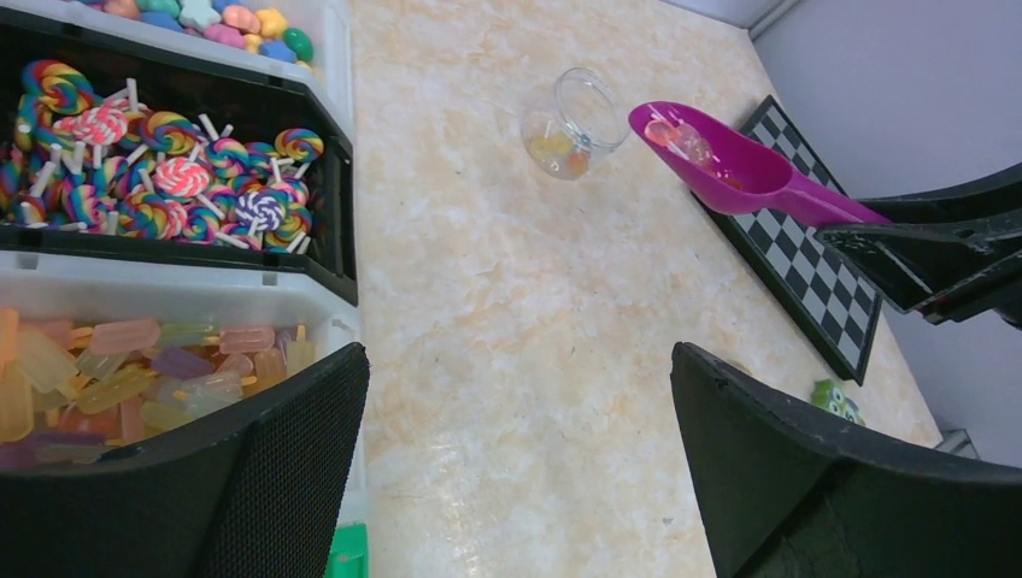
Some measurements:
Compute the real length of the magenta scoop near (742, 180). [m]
0.157 m
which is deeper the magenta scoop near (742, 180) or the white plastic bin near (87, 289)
the magenta scoop
